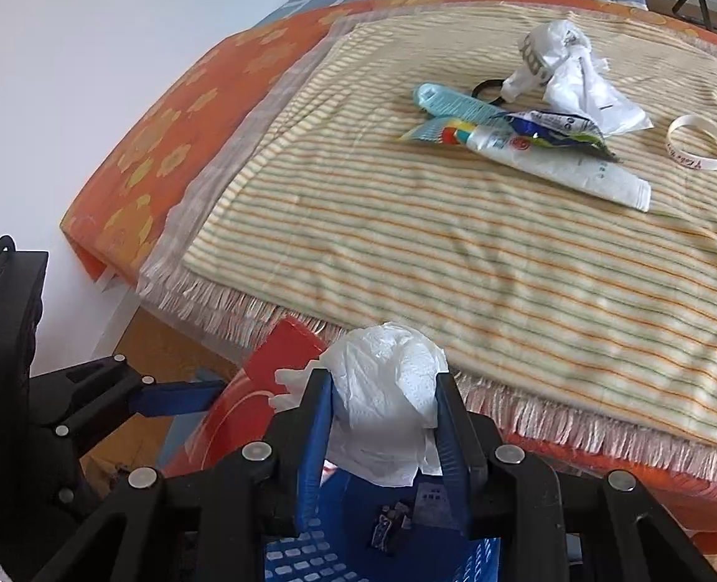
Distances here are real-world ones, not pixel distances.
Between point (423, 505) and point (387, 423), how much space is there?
407 mm

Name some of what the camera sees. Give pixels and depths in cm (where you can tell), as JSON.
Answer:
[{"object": "striped blanket", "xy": [498, 252], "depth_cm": 23.0}, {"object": "tube", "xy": [561, 165], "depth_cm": 22.9}, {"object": "crumpled plastic bag", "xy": [567, 77], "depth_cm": 23.7}, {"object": "white wristband", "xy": [697, 150]}, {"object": "red box", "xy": [281, 352], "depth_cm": 18.8}, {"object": "black hair tie", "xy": [490, 91]}]

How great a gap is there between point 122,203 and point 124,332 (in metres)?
0.48

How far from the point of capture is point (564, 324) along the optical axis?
196 mm

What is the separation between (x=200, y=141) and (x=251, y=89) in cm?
12.0

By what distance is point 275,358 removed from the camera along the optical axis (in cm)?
18.8

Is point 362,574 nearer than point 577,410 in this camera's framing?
No

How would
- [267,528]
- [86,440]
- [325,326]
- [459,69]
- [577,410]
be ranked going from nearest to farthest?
[267,528] → [86,440] → [577,410] → [325,326] → [459,69]

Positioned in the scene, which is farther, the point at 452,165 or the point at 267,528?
the point at 452,165

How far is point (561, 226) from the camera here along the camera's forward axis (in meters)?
0.22

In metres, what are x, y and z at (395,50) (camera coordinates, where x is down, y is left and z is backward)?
(-0.290, -0.042, -0.396)

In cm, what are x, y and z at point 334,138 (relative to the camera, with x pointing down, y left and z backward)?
(-14.6, 2.4, -34.5)

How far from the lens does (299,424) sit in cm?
8.8

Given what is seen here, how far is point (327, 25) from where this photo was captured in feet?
1.90

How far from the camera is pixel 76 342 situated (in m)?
0.75

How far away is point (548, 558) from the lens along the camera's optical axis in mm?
44

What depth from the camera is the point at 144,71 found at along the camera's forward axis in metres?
0.71

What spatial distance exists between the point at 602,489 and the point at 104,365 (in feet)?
0.75
